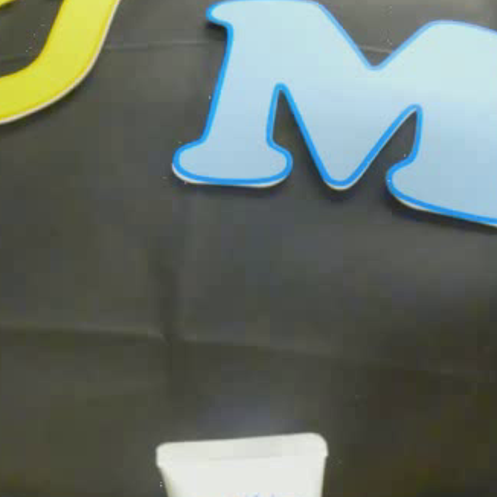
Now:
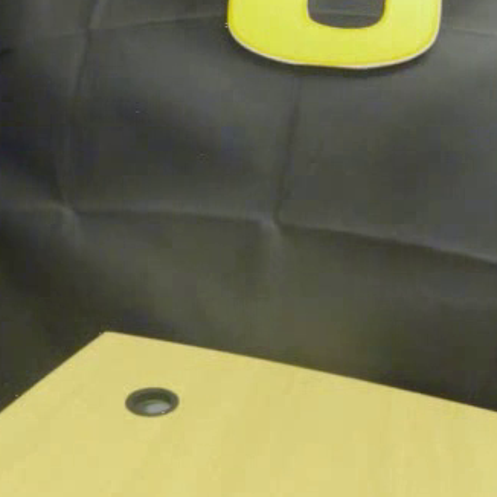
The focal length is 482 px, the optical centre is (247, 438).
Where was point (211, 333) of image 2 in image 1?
out of view
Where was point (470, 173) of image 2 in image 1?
[110, 226]
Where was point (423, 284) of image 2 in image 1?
[69, 374]
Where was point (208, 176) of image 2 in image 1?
out of view
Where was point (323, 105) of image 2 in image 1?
out of view
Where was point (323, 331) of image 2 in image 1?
out of view
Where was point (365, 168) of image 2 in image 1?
out of view
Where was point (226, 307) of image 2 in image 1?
out of view
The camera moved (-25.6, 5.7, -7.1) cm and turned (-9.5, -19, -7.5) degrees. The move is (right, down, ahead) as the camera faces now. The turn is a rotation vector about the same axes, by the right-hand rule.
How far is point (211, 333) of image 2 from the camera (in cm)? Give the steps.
In image 1: out of view, so can't triangulate
Estimated depth ~ 77.3 cm
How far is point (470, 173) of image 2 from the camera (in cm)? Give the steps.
In image 1: (110, 226)
Lens distortion: too large to triangulate
Estimated depth ~ 50.7 cm
